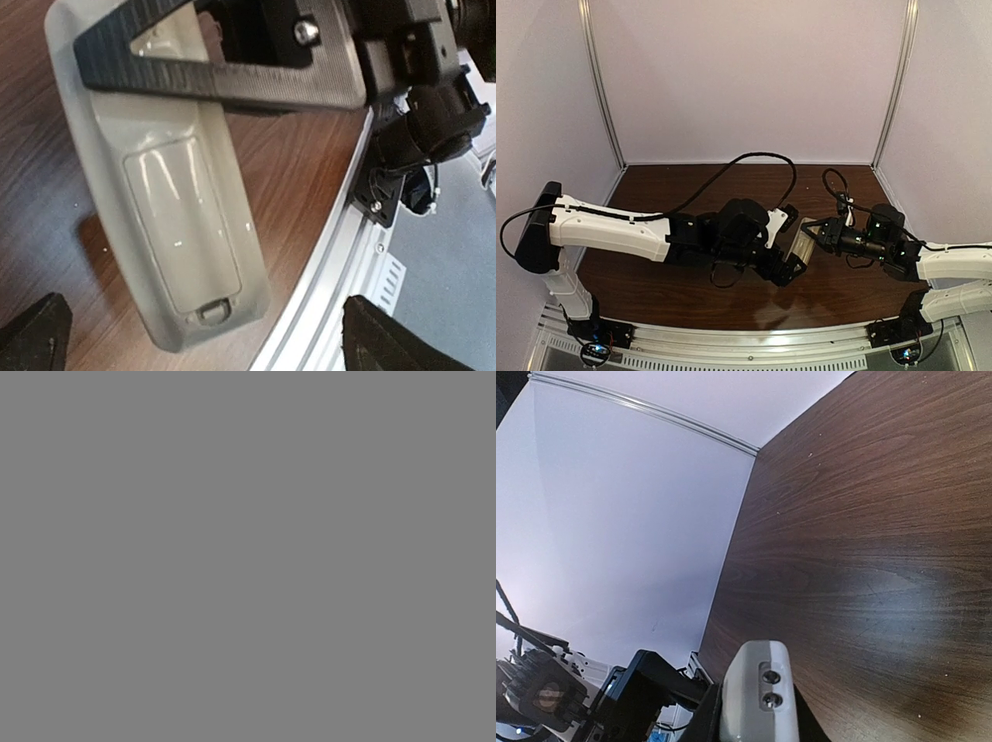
To be level with the aluminium rail at [323, 294], the gripper must still advance 13.6 centimetres.
The lateral offset of the aluminium rail at [323, 294] from the gripper fingertips is 11.3 centimetres right.
